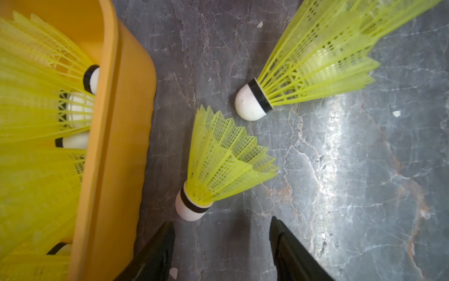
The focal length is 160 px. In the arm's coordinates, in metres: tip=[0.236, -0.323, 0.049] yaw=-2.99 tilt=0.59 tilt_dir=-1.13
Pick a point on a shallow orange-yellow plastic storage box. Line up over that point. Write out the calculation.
Shallow orange-yellow plastic storage box: at (102, 189)
Spot straight below the gripper: (231, 207)
Gap right in the picture ≈ -0.067 m
Gap up in the picture ≈ 0.023 m
Picture right, in the arm's axes = (cos(yaw), sin(yaw)) = (cos(-2.99), sin(-2.99)) = (-0.989, -0.151)
Picture up, in the arm's axes = (-sin(yaw), cos(yaw)) = (0.151, -0.989)
Move = gap right × picture right + gap up × picture up = -0.067 × (-0.989, -0.151) + 0.023 × (0.151, -0.989) = (0.070, -0.013) m
New position = tip + move = (0.236, -0.323) + (0.070, -0.013) = (0.306, -0.336) m
Length of the move = √(0.070² + (-0.013)²) = 0.071 m
Lined up before moving (within 0.02 m)? 0.071 ≥ 0.02, so no
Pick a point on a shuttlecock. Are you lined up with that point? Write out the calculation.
Shuttlecock: at (318, 64)
Spot straight below the gripper: (231, 207)
Gap right in the picture ≈ 0.058 m
Gap up in the picture ≈ 0.091 m
Picture right, in the arm's axes = (cos(yaw), sin(yaw)) = (cos(-2.99), sin(-2.99)) = (-0.989, -0.151)
Picture up, in the arm's axes = (-sin(yaw), cos(yaw)) = (0.151, -0.989)
Move = gap right × picture right + gap up × picture up = 0.058 × (-0.989, -0.151) + 0.091 × (0.151, -0.989) = (-0.044, -0.099) m
New position = tip + move = (0.236, -0.323) + (-0.044, -0.099) = (0.192, -0.422) m
Length of the move = √((-0.044)² + (-0.099)²) = 0.108 m
Lined up (within 0.02 m)? 0.108 ≥ 0.02, so no
